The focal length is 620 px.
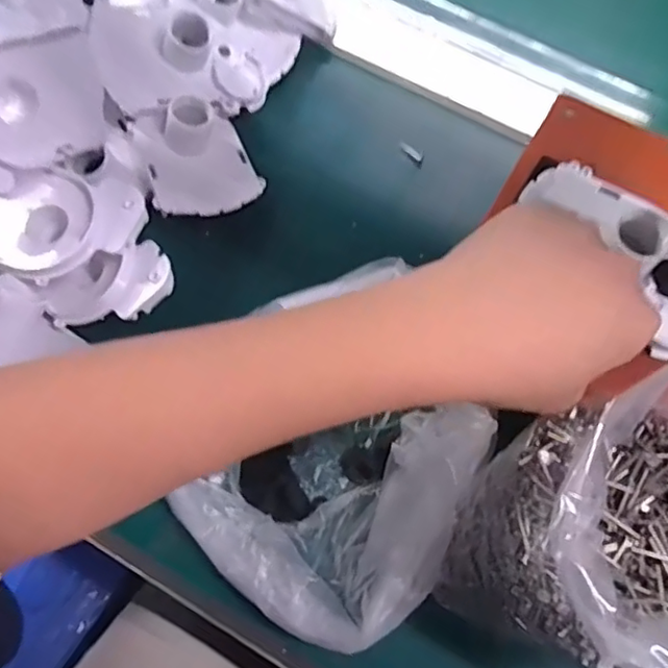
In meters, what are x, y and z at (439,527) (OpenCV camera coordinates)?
(0.051, 0.095, 0.299)

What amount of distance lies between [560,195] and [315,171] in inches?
6.14

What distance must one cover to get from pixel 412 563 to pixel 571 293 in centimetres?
15.3

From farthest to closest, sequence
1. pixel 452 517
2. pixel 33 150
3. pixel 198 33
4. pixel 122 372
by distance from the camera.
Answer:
pixel 198 33 → pixel 33 150 → pixel 452 517 → pixel 122 372

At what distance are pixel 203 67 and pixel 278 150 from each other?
0.222ft

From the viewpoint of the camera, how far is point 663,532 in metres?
0.254

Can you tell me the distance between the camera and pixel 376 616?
29.2cm

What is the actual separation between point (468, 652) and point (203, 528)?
163 millimetres

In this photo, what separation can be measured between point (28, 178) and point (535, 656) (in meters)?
0.387

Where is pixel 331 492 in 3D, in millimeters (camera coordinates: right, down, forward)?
(-1, 90, 344)

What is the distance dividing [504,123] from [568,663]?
331 millimetres

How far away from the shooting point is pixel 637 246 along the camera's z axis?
0.299 metres

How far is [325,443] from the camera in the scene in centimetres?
35.3

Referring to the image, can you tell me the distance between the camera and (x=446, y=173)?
0.404 m

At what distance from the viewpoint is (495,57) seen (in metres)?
0.438

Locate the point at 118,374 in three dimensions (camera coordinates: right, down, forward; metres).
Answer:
(-0.077, 0.015, 0.218)

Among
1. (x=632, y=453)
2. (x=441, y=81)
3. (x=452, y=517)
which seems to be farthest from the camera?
(x=441, y=81)

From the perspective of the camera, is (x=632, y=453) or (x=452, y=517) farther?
(x=452, y=517)

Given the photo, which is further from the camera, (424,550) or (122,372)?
(424,550)

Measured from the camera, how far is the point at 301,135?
0.410m

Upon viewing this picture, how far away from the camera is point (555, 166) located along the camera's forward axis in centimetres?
32.5

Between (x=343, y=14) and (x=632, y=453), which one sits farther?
(x=343, y=14)

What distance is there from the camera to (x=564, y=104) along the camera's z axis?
0.341m
